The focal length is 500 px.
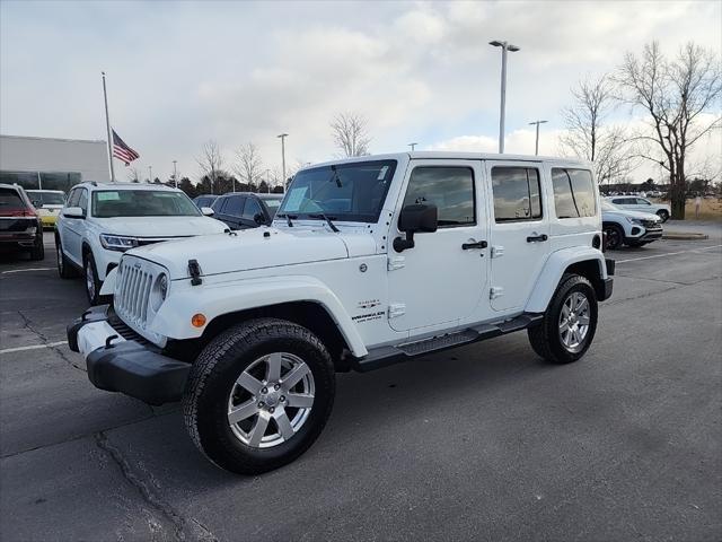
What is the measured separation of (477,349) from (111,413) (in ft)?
11.8

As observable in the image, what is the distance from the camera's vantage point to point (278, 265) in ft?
9.88

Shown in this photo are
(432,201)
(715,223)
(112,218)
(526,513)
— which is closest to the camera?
(526,513)

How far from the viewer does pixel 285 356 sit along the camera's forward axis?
2969mm

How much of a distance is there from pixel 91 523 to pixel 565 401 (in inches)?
134

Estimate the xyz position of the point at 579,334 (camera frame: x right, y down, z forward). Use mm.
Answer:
(2227, 650, 5051)

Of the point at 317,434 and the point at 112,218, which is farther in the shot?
the point at 112,218

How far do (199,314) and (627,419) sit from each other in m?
3.18

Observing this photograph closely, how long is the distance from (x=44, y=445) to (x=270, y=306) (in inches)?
72.2

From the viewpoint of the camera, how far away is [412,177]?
365 cm

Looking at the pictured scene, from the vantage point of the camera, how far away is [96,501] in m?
2.70

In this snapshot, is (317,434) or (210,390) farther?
(317,434)

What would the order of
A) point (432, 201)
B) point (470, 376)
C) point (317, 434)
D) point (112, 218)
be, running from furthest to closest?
point (112, 218) → point (470, 376) → point (432, 201) → point (317, 434)

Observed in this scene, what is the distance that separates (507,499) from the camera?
8.92 feet

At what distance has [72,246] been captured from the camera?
8.22m

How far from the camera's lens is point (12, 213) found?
1084 cm

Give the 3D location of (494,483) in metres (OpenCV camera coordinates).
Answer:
(0.77, 1.23, 2.87)

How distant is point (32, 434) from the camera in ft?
11.4

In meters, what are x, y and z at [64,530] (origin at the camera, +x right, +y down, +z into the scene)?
(-1.48, 1.29, 2.47)

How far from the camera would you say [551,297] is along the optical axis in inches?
180

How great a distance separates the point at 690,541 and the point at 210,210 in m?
7.85

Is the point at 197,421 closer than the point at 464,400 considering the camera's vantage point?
Yes

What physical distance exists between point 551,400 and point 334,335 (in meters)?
1.97
